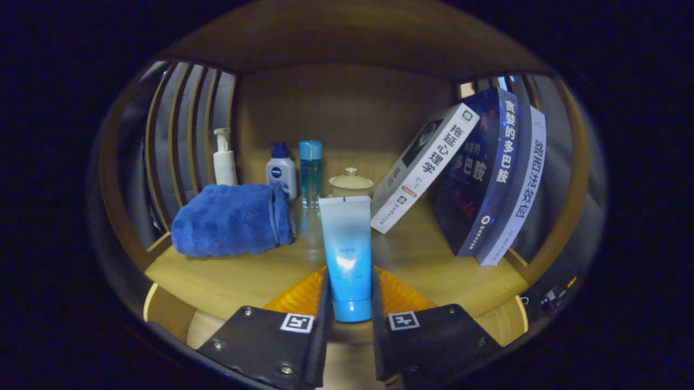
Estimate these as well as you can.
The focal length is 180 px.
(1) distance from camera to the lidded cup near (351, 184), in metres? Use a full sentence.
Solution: The z-distance from the camera to the lidded cup near (351, 184) is 0.303 metres.
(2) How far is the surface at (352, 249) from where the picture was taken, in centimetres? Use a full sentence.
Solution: From where the picture was taken, the surface at (352, 249) is about 12.0 centimetres away.
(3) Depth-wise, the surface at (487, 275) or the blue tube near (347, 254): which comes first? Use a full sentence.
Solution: Looking at the surface at (487, 275) and the blue tube near (347, 254), what sits nearer the lens is the blue tube near (347, 254).
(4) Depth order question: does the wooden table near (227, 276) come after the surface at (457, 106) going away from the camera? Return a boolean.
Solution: false
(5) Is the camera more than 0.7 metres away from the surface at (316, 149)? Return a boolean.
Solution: false
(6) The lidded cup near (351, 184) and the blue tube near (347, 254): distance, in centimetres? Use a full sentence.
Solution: A straight line from the lidded cup near (351, 184) to the blue tube near (347, 254) would be 19.9 centimetres long.
